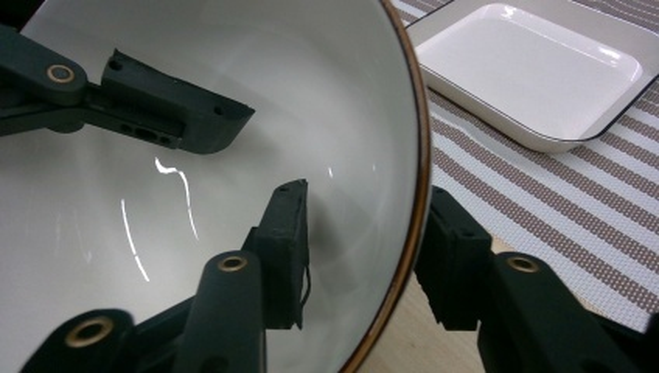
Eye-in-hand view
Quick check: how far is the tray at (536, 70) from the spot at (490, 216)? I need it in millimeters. 139 mm
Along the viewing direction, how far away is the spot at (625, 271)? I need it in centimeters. 16.8 cm
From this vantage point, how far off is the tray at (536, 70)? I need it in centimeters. 25.2 cm
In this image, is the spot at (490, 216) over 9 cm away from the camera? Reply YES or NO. YES
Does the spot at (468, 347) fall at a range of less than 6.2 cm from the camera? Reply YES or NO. NO
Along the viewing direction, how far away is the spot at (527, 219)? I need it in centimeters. 18.6 cm
